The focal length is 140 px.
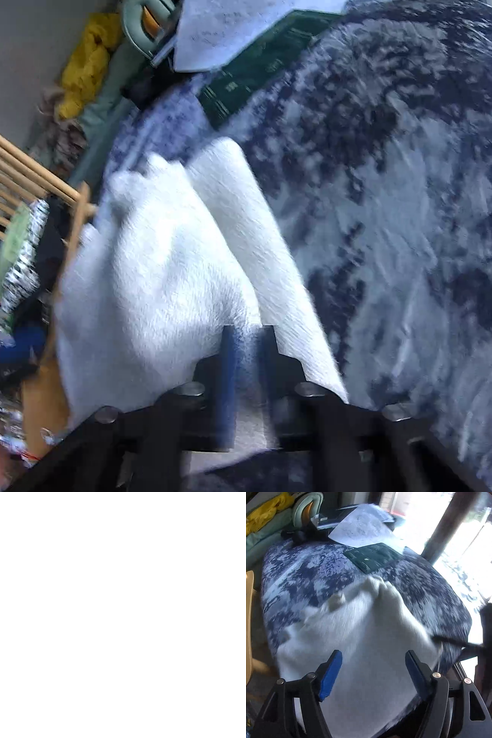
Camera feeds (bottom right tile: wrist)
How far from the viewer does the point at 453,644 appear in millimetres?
287

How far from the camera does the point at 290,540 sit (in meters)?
0.409

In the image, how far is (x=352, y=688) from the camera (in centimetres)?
18.8

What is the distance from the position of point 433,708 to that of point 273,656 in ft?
0.976

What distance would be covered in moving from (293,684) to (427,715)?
0.247ft

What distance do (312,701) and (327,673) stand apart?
25 mm

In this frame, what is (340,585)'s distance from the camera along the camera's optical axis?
32.6 centimetres

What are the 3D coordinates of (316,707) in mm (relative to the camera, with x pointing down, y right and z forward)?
(43, -26, 49)

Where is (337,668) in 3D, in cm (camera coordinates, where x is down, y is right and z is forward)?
(4.0, -2.4, 9.3)

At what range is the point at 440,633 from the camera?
31.2cm

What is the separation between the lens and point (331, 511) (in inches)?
19.62

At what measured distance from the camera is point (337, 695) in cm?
17.9

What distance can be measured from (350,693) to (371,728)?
71 millimetres

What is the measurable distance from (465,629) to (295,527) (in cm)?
79.0

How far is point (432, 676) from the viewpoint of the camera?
6.8 centimetres

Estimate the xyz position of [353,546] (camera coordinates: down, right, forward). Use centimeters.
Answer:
(-23.3, -5.4, 42.1)

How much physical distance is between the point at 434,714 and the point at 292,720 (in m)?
0.069

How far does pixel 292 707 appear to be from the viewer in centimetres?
5.1
